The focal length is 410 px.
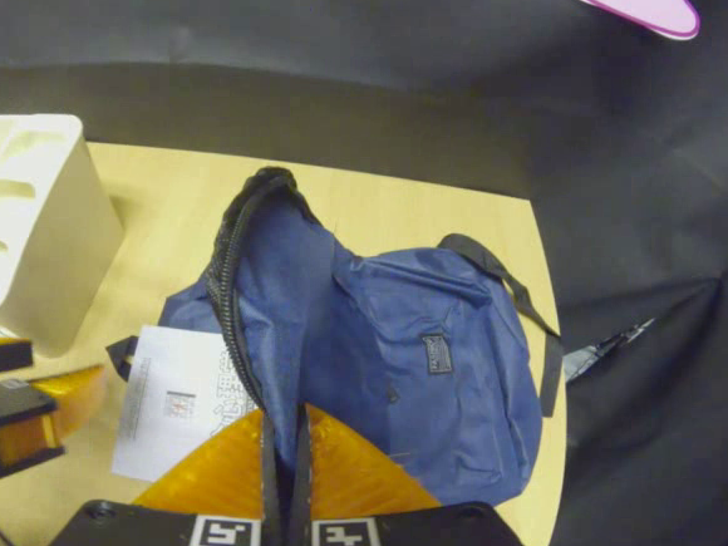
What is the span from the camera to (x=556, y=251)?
0.644 meters

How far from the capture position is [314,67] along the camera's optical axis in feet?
1.382

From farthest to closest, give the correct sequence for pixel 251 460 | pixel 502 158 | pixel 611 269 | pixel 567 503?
pixel 567 503, pixel 611 269, pixel 502 158, pixel 251 460

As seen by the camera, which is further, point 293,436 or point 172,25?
point 172,25

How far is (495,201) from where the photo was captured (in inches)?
24.45

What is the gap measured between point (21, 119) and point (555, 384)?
73.1 centimetres

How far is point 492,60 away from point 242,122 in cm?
34.1

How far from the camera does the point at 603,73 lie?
370mm

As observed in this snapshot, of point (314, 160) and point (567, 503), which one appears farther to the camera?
point (567, 503)

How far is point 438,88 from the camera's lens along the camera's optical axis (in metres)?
0.433

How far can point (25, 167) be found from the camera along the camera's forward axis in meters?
0.301

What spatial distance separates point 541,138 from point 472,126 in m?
0.098

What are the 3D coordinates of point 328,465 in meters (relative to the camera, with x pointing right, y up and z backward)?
(-0.007, -0.060, -0.103)

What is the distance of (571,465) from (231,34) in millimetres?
1286

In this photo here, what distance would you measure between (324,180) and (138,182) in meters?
0.282

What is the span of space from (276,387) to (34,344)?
37.3cm

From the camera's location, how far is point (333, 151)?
22.27 inches

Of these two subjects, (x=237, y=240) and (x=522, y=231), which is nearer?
(x=237, y=240)

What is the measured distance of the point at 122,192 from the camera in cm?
52.3

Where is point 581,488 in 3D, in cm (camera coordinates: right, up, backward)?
(58.5, -60.0, -79.1)

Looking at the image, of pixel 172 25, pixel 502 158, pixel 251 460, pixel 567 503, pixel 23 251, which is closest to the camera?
pixel 251 460

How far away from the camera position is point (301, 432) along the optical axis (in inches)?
4.80

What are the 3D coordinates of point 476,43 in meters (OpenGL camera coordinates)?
(0.134, 0.273, -0.369)
